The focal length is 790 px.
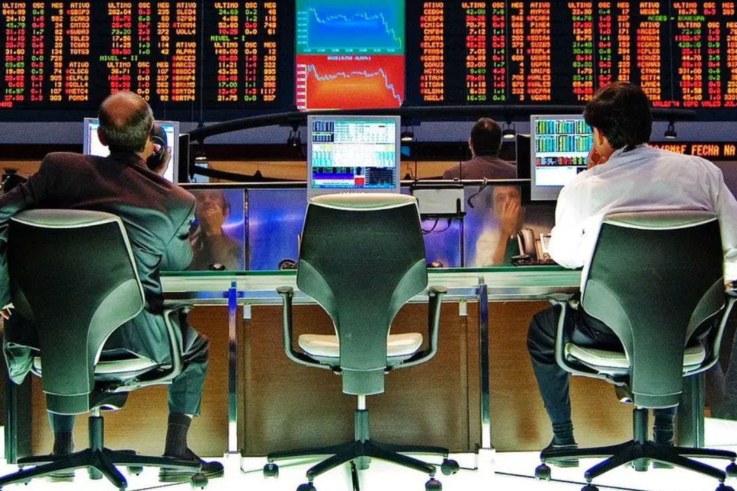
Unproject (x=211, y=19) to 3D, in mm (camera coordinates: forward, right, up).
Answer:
(5655, -1134, 1633)

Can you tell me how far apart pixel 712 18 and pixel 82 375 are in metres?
5.23

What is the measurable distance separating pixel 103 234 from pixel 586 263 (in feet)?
4.72

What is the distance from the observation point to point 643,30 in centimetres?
575

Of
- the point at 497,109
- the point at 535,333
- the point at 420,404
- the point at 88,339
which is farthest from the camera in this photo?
the point at 497,109

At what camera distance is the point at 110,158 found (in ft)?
8.16

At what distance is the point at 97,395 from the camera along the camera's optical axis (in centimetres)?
243

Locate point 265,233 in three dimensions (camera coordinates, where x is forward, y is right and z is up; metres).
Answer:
(4.05, -0.53, 0.06)

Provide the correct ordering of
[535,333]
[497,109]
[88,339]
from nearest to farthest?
[88,339], [535,333], [497,109]

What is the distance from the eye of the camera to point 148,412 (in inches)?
129

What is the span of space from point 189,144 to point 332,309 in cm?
185

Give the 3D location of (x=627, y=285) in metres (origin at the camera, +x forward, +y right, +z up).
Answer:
(2.37, 0.77, -0.12)

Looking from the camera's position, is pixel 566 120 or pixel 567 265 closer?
pixel 567 265

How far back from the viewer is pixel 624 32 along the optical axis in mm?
5755

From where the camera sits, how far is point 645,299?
2368 millimetres

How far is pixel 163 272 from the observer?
2.68 m

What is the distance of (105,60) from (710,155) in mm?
4347

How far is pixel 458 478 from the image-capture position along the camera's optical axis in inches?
113

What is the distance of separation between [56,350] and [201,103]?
3581 mm

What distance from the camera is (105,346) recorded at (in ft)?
7.94

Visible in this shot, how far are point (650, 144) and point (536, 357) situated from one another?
3.34m

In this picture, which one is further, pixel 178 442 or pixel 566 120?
pixel 566 120
